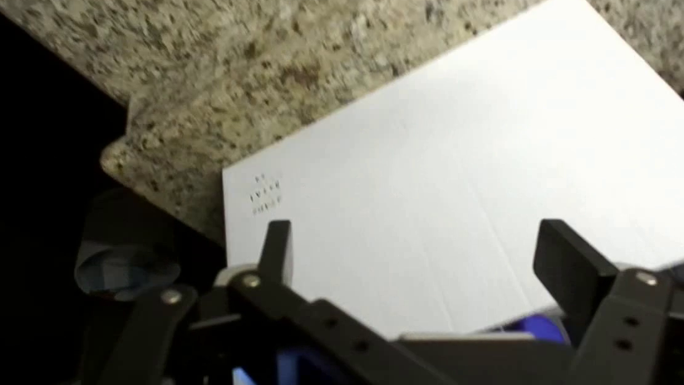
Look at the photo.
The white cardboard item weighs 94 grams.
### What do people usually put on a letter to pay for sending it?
A postage stamp

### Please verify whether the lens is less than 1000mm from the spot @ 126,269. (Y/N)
N

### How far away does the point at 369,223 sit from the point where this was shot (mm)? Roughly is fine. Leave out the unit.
383

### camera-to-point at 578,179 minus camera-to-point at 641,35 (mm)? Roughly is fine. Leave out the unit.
-154

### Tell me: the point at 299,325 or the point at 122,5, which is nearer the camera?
point at 299,325

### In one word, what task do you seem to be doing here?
Grasping

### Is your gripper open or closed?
Your gripper is open.

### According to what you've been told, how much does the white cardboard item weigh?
It weighs 94 grams.

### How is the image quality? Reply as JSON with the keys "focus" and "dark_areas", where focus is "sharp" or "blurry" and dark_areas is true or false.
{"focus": "blurry", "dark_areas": true}

